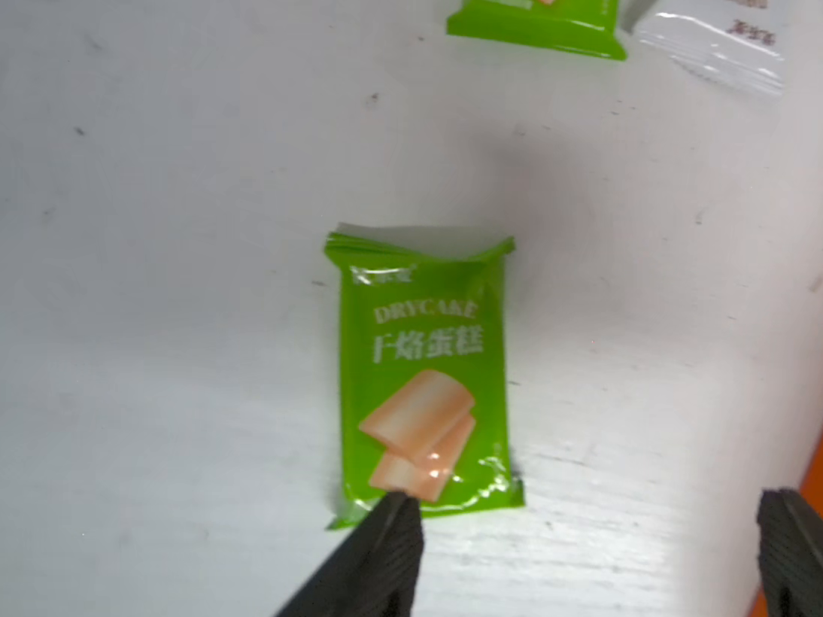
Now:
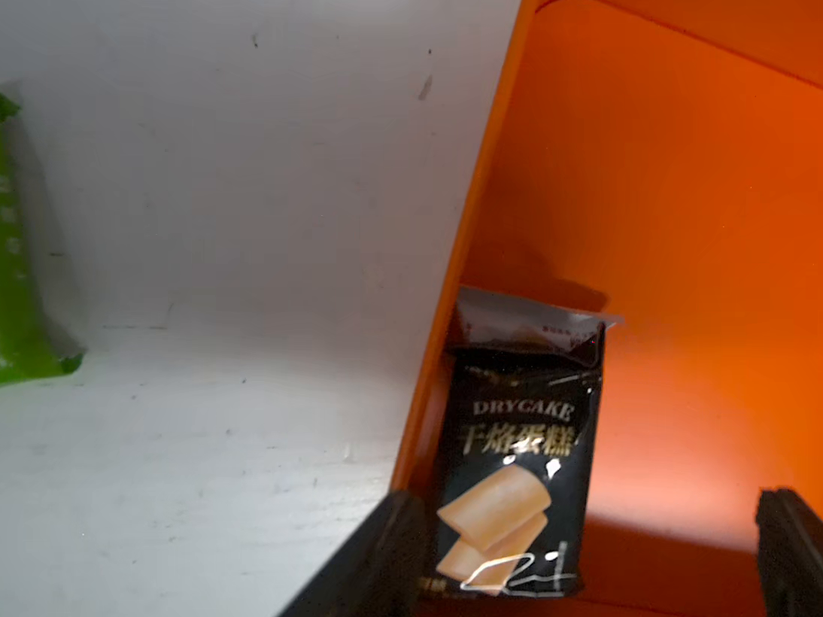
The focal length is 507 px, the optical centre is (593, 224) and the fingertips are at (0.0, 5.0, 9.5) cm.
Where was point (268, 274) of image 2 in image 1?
[670, 427]
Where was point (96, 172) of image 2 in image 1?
[557, 316]
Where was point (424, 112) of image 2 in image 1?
[813, 303]
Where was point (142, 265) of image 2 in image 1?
[578, 405]
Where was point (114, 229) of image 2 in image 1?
[562, 369]
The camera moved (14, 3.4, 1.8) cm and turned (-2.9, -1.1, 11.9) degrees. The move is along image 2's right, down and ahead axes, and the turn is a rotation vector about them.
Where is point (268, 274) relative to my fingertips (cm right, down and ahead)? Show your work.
Same point in image 1: (670, 427)
Lens distortion: small
With the camera's turn undone = (670, 427) rotated by (2.9, 1.1, -11.9) degrees = (716, 378)
Parallax in x = 716 - 268 = 448 px
Pixels from centre = 716 - 593 = 123 px
Depth = (focal length * move right - pixels from centre * move ahead) / parallax = (507 * 14 - 123 * 1.8) / 448 = (7098 - 221.4) / 448 = 6876.6 / 448 = 15.3 cm
Right of the camera = (x - centre x) * depth / focal length = (268 - 593) * 15.3 / 507 = -9.8 cm
Down from the camera = (y - centre y) * depth / focal length = (274 - 224) * 15.3 / 507 = 1.5 cm
From the fingertips = (right, down, depth) - fingertips = (-9.8, 1.5, 15.3) - (0.0, 5.0, 9.5) = (-9.8, -3.5, 5.8) cm
Is that point where the fingertips would close? no
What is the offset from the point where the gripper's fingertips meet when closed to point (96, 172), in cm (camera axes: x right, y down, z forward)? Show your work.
Same point in image 1: (557, 316)
Lens distortion: small
With the camera's turn undone = (557, 316) rotated by (2.9, 1.1, -11.9) degrees = (584, 294)
Parallax in x = 584 - 96 = 488 px
Pixels from centre = 584 - 593 = -9 px
Depth = (focal length * move right - pixels from centre * move ahead) / parallax = (507 * 14 - (-9) * 1.8) / 488 = (7098 - (-16.2)) / 488 = 7114.2 / 488 = 14.6 cm
Right of the camera = (x - centre x) * depth / focal length = (96 - 593) * 14.6 / 507 = -14.3 cm
Down from the camera = (y - centre y) * depth / focal length = (172 - 224) * 14.6 / 507 = -1.5 cm
From the fingertips = (right, down, depth) - fingertips = (-14.3, -1.5, 14.6) - (0.0, 5.0, 9.5) = (-14.3, -6.5, 5.1) cm
Is that point where the fingertips would close? no
